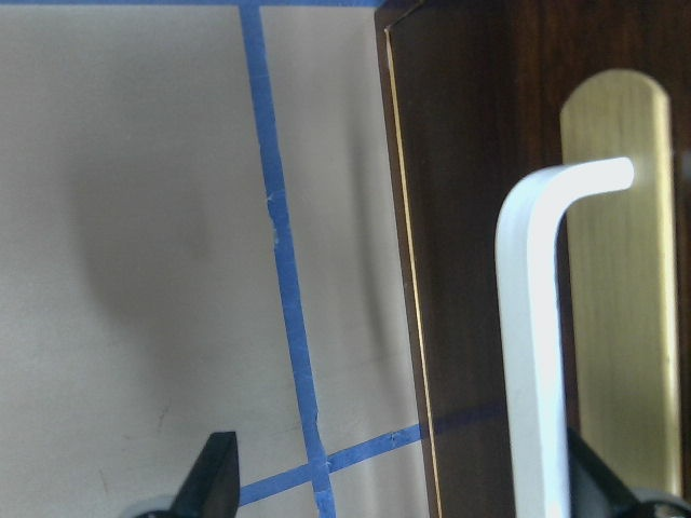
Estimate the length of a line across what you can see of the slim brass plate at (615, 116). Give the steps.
Physical span ≈ 12.0 cm
Edges: (612, 70), (633, 486)
Apparent span = sqrt((633 - 612)^2 + (486 - 70)^2) = 417 px
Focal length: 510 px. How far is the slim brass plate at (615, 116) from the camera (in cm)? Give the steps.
Distance = focal length * physical span / apparent span = 510 * 12.0 / 417 = 14.7 cm
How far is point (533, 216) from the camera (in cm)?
12.5
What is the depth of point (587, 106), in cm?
14.7
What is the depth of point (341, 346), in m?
0.285
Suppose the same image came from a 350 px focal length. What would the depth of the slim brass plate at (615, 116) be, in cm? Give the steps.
Distance = focal length * physical span / apparent span = 350 * 12.0 / 417 = 10.1 cm
